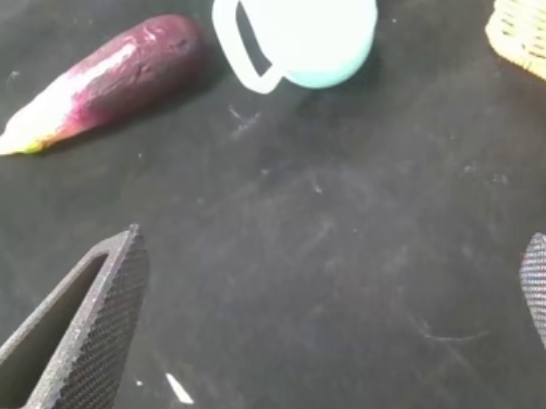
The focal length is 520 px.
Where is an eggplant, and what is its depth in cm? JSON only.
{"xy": [148, 62], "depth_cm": 33.0}
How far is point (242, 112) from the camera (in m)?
0.34
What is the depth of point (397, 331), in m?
0.26
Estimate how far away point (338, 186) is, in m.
0.30
